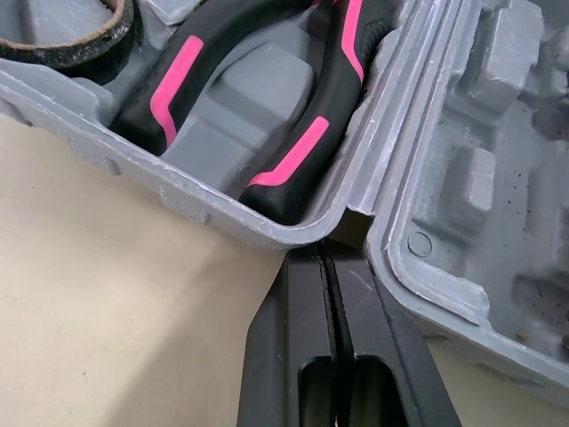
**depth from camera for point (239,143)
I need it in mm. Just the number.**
103

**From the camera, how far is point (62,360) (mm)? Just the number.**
85

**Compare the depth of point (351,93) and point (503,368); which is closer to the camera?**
point (503,368)

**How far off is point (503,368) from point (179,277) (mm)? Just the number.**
83

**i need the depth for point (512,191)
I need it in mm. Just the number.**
122

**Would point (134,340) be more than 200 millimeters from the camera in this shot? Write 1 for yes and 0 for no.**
0

